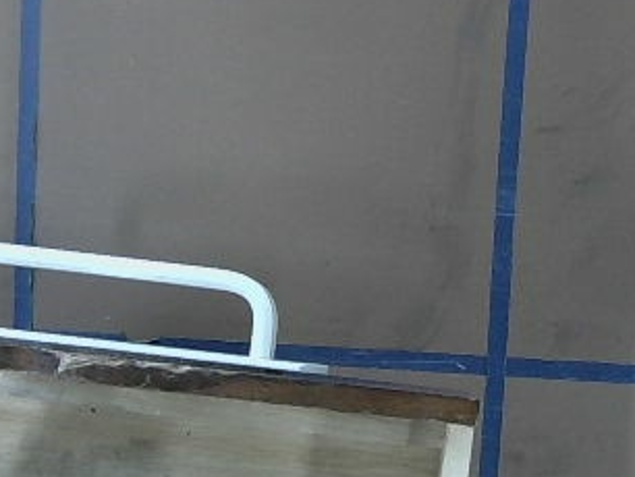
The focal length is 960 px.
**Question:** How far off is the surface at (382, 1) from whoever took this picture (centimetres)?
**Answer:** Its depth is about 48.4 centimetres.

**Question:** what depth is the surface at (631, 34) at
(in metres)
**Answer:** The surface at (631, 34) sits about 0.470 metres away.

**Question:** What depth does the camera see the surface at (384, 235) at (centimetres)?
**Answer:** Close to 48.7 centimetres.

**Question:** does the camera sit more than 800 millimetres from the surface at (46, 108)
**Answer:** No.

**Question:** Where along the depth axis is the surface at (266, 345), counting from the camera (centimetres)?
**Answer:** I'd say 34.7 centimetres.

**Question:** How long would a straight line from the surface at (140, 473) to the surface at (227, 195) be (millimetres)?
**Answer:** Looks like 163 millimetres.

